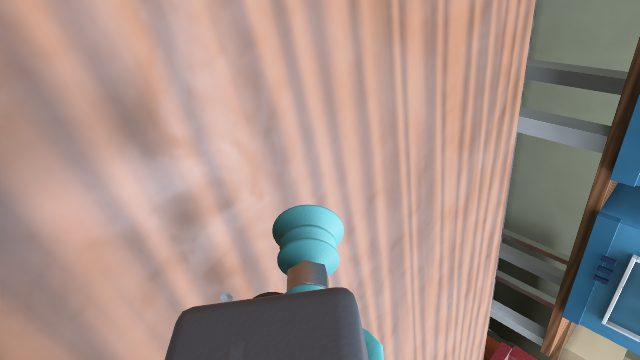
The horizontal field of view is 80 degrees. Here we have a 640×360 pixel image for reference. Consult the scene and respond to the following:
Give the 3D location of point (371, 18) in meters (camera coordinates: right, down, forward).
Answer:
(0.028, -0.087, 0.208)

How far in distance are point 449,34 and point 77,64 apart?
0.754 feet

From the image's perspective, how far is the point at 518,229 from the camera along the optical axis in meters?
3.30

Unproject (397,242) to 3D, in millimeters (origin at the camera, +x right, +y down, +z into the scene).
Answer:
(65, 52, 321)

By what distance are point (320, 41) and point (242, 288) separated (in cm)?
13.6

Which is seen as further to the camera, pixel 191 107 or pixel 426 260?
pixel 426 260

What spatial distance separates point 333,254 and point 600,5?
2630mm

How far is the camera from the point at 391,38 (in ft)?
0.74

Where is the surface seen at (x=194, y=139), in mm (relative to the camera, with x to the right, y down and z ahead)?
(-52, -17, 160)

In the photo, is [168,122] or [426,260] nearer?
[168,122]

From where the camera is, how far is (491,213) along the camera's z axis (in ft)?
1.53

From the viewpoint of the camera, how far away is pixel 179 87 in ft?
0.49

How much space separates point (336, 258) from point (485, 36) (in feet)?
0.85

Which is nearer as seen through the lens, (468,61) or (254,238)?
(254,238)

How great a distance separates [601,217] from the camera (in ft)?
3.87

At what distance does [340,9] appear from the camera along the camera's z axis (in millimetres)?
191

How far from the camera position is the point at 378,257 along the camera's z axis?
0.31 metres

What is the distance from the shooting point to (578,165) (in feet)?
8.59

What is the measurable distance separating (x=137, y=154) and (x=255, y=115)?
0.178 ft

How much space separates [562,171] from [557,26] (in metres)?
1.02

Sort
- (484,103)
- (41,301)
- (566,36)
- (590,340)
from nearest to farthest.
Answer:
(41,301), (484,103), (566,36), (590,340)

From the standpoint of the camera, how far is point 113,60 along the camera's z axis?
0.13 metres

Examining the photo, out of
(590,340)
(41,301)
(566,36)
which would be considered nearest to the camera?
(41,301)
